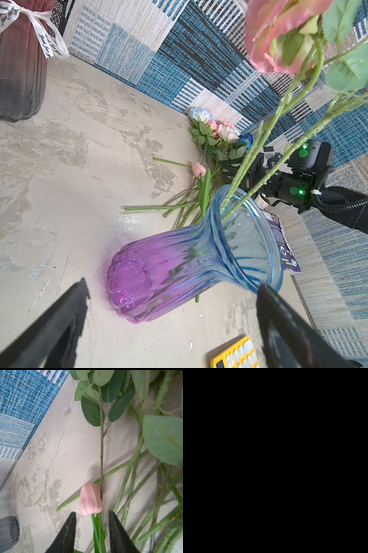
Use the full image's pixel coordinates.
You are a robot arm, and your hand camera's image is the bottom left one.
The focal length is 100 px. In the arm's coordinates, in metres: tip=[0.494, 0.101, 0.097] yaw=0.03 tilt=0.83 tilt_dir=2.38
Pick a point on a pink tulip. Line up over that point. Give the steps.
Pink tulip: at (90, 498)
Spot straight below the gripper: (122, 499)
Offset right in the picture: about -0.027 m
Offset up in the picture: about 0.007 m
Picture right, in the arm's axes = (cos(yaw), sin(yaw)) = (cos(0.03), sin(0.03)) = (1.000, 0.030)
Picture up, in the arm's axes = (-sin(yaw), cos(yaw)) = (-0.030, 1.000)
Move = offset right * picture right + offset up * picture up = -0.027 * (1.000, 0.030) + 0.007 * (-0.030, 1.000) = (-0.027, 0.006) m
Goal = tip + move = (0.494, 0.101) + (-0.027, 0.006) = (0.467, 0.107) m
Distance to move = sqrt((-0.027)^2 + 0.006^2) = 0.028 m
Lined up before moving (within 0.02 m)? 0.028 >= 0.02, so no
